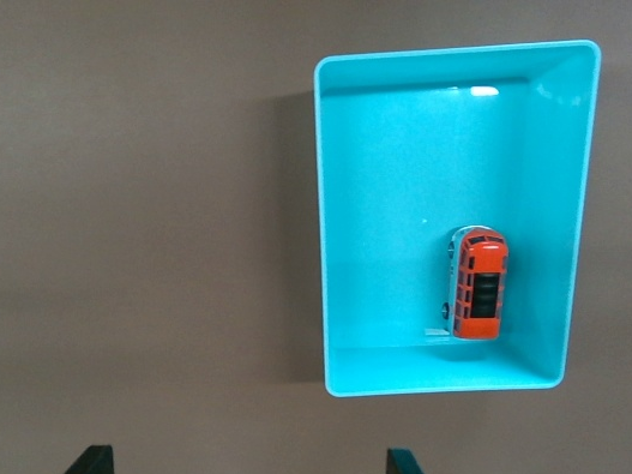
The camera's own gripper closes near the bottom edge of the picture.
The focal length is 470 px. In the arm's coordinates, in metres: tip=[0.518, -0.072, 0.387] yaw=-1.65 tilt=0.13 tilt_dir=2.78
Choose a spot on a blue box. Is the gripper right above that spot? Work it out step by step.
Blue box: pixel (440, 141)
Where the gripper would land: (284, 261)
Gap right in the picture ≈ 0.172 m
Gap up in the picture ≈ 0.133 m
Picture right, in the arm's axes = (cos(yaw), sin(yaw)) = (cos(-1.65), sin(-1.65)) = (-0.079, -0.997)
Picture up, in the arm's axes = (-sin(yaw), cos(yaw)) = (0.997, -0.079)
Move = gap right * picture right + gap up * picture up = 0.172 * (-0.079, -0.997) + 0.133 * (0.997, -0.079) = (0.119, -0.182) m
New position = tip + move = (0.518, -0.072) + (0.119, -0.182) = (0.637, -0.254) m
Length of the move = sqrt(0.119^2 + (-0.182)^2) = 0.217 m
Lined up (within 0.02 m)? 0.217 >= 0.02, so no
